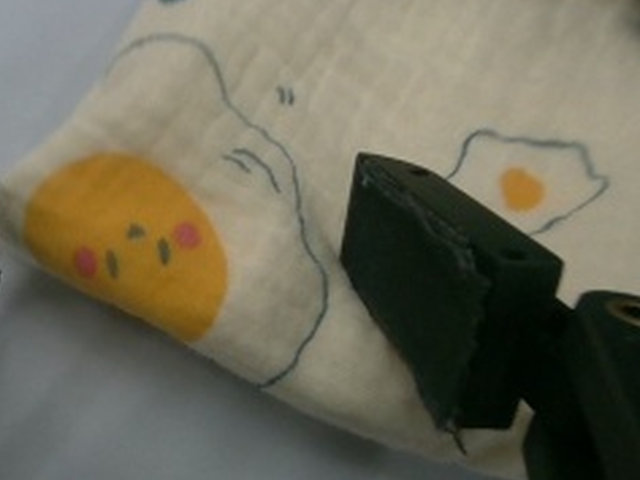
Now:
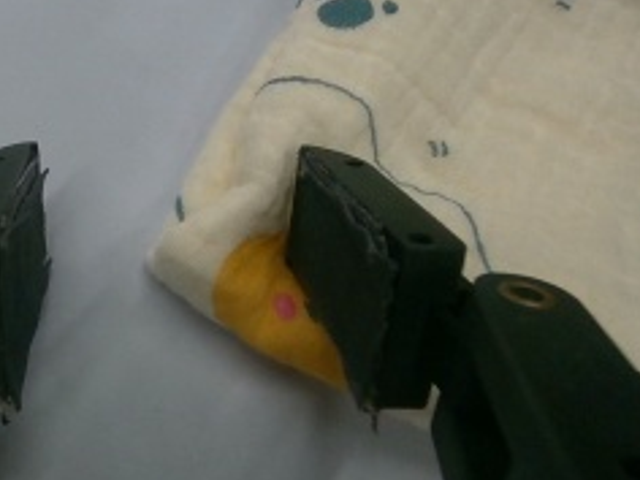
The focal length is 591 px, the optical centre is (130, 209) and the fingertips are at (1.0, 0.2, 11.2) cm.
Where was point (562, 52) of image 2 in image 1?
[392, 30]
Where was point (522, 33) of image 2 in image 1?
[352, 15]
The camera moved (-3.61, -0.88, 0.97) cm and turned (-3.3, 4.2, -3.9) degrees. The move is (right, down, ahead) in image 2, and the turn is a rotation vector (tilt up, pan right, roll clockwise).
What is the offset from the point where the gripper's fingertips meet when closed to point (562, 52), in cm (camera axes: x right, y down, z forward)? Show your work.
Match in image 1: (392, 30)
Lens distortion: small
With the camera's turn undone = (392, 30) rotated by (3.3, -4.2, 3.9) degrees = (358, 15)
Shift in x = 358 − 562 = -204 px
Pixels from centre = 358 − 130 = 228 px
Depth = (focal length × move right − pixels from centre × move ahead) ÷ shift = (591 × (-3.61) − 228 × 0.97) ÷ (-204) = (-2133.51 − 221.16) ÷ (-204) = -2354.67 ÷ (-204) = 11.5 cm
Right of the camera = (x − centre x) × depth ÷ focal length = (562 − 130) × 11.5 ÷ 591 = 8.4 cm
Down from the camera = (y − centre y) × depth ÷ focal length = (52 − 209) × 11.5 ÷ 591 = -3.1 cm
Offset = (right, down, depth) − fingertips = (8.4, -3.1, 11.5) − (1.0, 0.2, 11.2) = (7.4, -3.3, 0.3) cm
Between the fingers? no
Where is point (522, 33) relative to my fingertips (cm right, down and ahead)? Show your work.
Match in image 1: (352, 15)
Lens distortion: small
With the camera's turn undone = (352, 15) rotated by (3.3, -4.2, 3.9) degrees = (321, -4)
Shift in x = 321 − 522 = -201 px
Pixels from centre = 321 − 130 = 191 px
Depth = (focal length × move right − pixels from centre × move ahead) ÷ shift = (591 × (-3.61) − 191 × 0.97) ÷ (-201) = (-2133.51 − 185.27) ÷ (-201) = -2318.78 ÷ (-201) = 11.5 cm
Right of the camera = (x − centre x) × depth ÷ focal length = (522 − 130) × 11.5 ÷ 591 = 7.6 cm
Down from the camera = (y − centre y) × depth ÷ focal length = (33 − 209) × 11.5 ÷ 591 = -3.4 cm
Offset = (right, down, depth) − fingertips = (7.6, -3.4, 11.5) − (1.0, 0.2, 11.2) = (6.6, -3.6, 0.3) cm
Between the fingers? no
